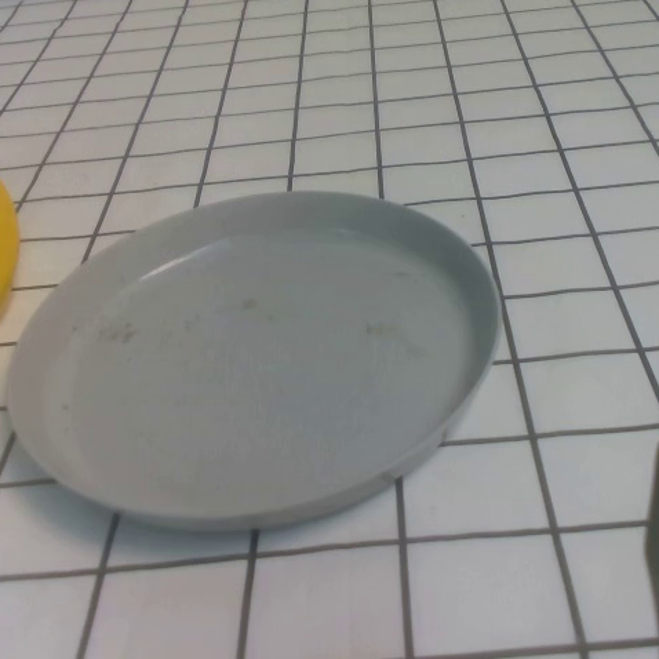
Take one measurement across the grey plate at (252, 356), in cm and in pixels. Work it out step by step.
Real size ≈ 18.4 cm
Edge pixels: (7, 404), (500, 322)
Size in the image = √((500 - 7)² + (404 - 322)²) = 500 px
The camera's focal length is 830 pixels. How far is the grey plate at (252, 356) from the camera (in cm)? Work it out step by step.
Depth = focal length × real size / size in the image = 830 × 18.4 / 500 = 30.5 cm
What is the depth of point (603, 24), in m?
0.56
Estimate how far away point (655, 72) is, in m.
0.50
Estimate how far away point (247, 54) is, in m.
0.58
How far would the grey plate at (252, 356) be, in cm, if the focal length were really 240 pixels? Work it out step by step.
Depth = focal length × real size / size in the image = 240 × 18.4 / 500 = 8.8 cm
